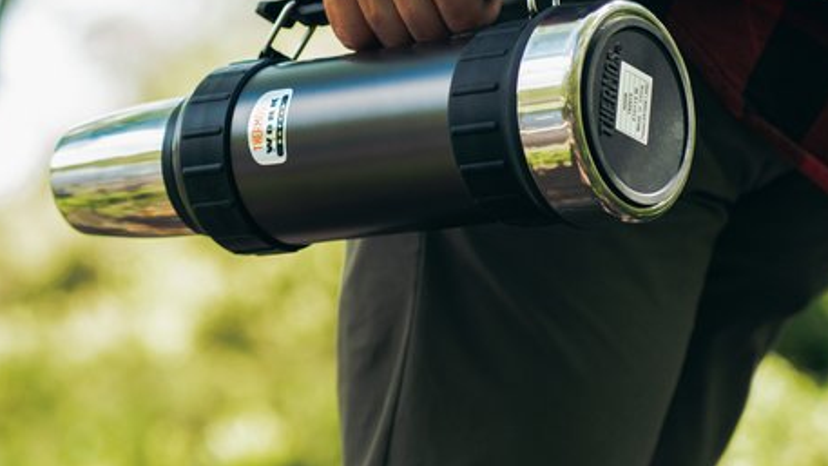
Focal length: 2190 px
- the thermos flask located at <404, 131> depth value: 106 centimetres
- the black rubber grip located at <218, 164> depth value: 111 centimetres
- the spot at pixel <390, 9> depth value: 109 centimetres
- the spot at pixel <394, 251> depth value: 116 centimetres
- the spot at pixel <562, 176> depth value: 101 centimetres
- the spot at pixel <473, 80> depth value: 103 centimetres
